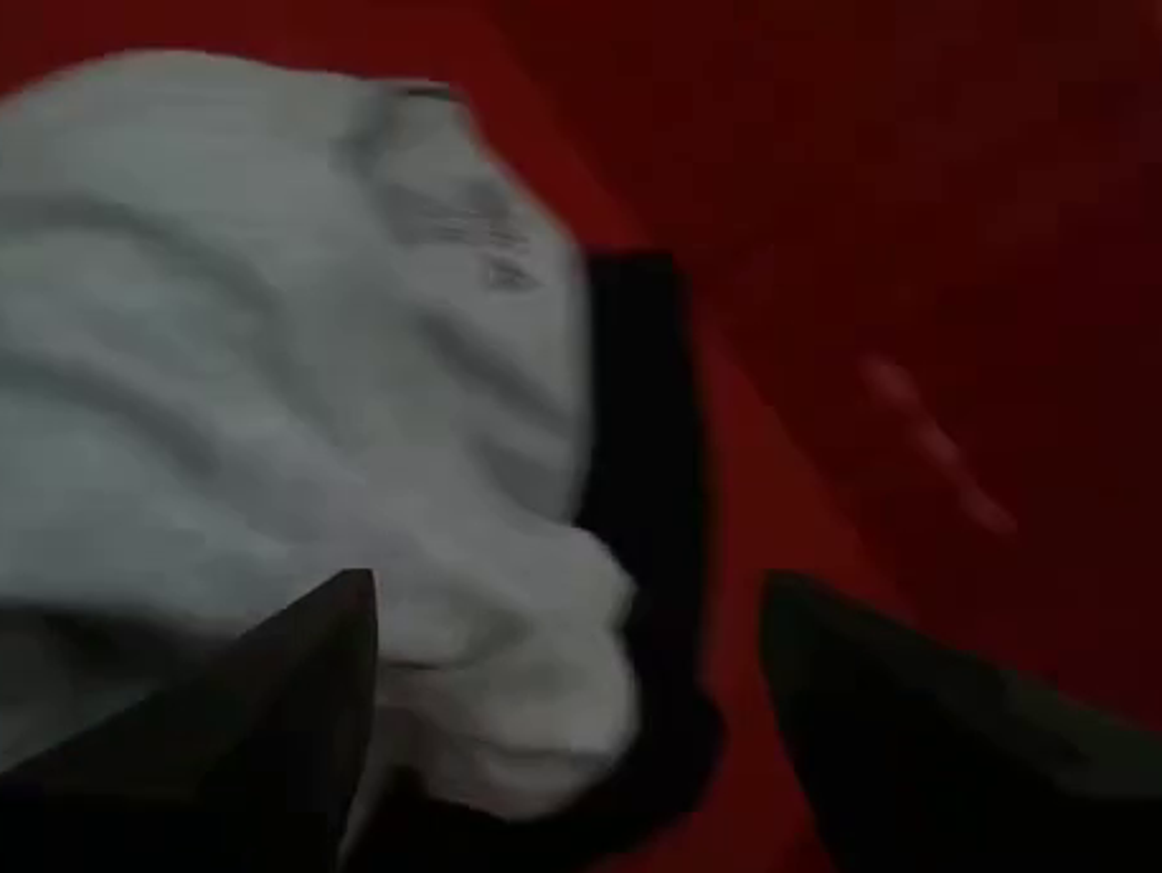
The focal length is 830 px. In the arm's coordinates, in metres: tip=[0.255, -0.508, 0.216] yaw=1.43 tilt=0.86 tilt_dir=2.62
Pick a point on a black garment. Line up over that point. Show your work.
Black garment: at (638, 511)
Where the gripper would land: (450, 659)
Gap right in the image ≈ 0.089 m
Gap up in the image ≈ 0.065 m
Image right, in the arm's axes = (cos(yaw), sin(yaw)) = (cos(1.43), sin(1.43)) = (0.140, 0.990)
Image up, in the arm's axes = (-sin(yaw), cos(yaw)) = (-0.990, 0.140)
Move = gap right × image right + gap up × image up = 0.089 × (0.140, 0.990) + 0.065 × (-0.990, 0.140) = (-0.052, 0.097) m
Target = tip + move = (0.255, -0.508) + (-0.052, 0.097) = (0.203, -0.411) m
Length of the move = √((-0.052)² + 0.097²) = 0.110 m
Lined up before moving (within 0.02 m)? 0.110 ≥ 0.02, so no
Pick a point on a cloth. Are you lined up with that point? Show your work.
Cloth: at (161, 369)
Where the gripper would land: (450, 659)
Gap right in the image ≈ -0.056 m
Gap up in the image ≈ 0.041 m
Image right, in the arm's axes = (cos(yaw), sin(yaw)) = (cos(1.43), sin(1.43)) = (0.140, 0.990)
Image up, in the arm's axes = (-sin(yaw), cos(yaw)) = (-0.990, 0.140)
Move = gap right × image right + gap up × image up = -0.056 × (0.140, 0.990) + 0.041 × (-0.990, 0.140) = (-0.048, -0.050) m
Target = tip + move = (0.255, -0.508) + (-0.048, -0.050) = (0.207, -0.558) m
Length of the move = √((-0.048)² + (-0.050)²) = 0.069 m
Lined up (within 0.02 m)? 0.069 ≥ 0.02, so no
